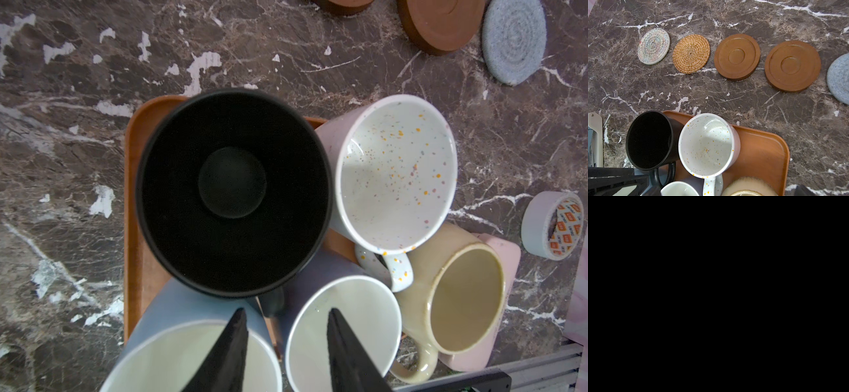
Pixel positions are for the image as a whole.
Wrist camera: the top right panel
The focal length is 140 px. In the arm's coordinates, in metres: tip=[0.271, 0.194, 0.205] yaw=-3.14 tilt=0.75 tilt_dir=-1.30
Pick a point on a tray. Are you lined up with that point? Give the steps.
Tray: at (768, 140)
Where the gripper would land if it went straight down: (748, 165)
Gap right in the image ≈ 0.040 m
Gap up in the image ≈ 0.045 m
Image right, in the arm's axes = (cos(yaw), sin(yaw)) = (cos(-3.14), sin(-3.14)) = (-1.000, -0.002)
Image up, in the arm's axes = (-sin(yaw), cos(yaw)) = (0.002, -1.000)
Move = gap right × image right + gap up × image up = 0.040 × (-1.000, -0.002) + 0.045 × (0.002, -1.000) = (-0.040, -0.045) m
New position = tip + move = (0.271, 0.194) + (-0.040, -0.045) = (0.231, 0.149) m
Distance to move = √((-0.040)² + (-0.045)²) = 0.060 m
Lined up (within 0.02 m)? 0.060 ≥ 0.02, so no
